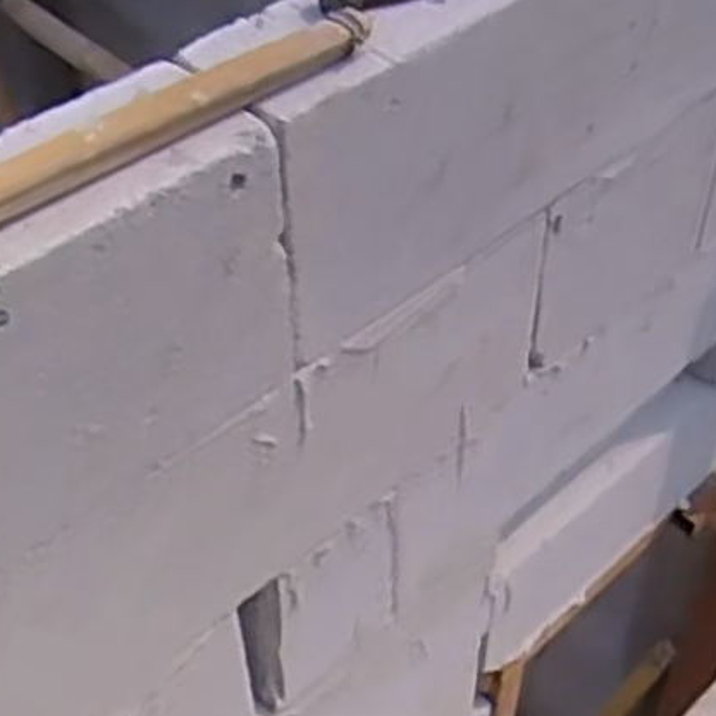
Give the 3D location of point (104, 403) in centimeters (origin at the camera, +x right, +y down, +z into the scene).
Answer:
(-13.9, 2.5, 64.3)

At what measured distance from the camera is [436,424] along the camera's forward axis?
964mm

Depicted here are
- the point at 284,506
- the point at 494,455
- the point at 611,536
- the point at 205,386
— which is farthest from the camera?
the point at 611,536

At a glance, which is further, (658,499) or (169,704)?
(658,499)

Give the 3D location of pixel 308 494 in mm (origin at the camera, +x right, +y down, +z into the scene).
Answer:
(-36, 101, 872)

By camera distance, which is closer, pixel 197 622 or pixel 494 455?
pixel 197 622

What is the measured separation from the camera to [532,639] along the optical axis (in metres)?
1.504

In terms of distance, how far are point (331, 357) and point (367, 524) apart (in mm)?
238

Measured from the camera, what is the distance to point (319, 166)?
664mm

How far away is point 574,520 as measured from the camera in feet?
4.463

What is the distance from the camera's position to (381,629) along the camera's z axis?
3.641 ft

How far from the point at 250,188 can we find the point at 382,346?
0.237 metres

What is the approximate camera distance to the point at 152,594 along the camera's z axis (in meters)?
0.807

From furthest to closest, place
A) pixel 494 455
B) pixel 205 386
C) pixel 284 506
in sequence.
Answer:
pixel 494 455 → pixel 284 506 → pixel 205 386

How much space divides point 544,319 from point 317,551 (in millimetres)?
278

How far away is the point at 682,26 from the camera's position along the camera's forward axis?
34.73 inches

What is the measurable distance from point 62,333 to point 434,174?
280mm

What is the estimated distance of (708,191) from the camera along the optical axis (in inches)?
43.99

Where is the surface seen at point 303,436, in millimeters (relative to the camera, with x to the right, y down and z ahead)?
(-37, 54, 806)

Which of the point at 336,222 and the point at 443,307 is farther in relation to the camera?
the point at 443,307

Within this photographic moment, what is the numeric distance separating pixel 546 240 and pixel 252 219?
34.7cm

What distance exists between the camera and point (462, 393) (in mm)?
968

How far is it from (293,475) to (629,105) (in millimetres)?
374
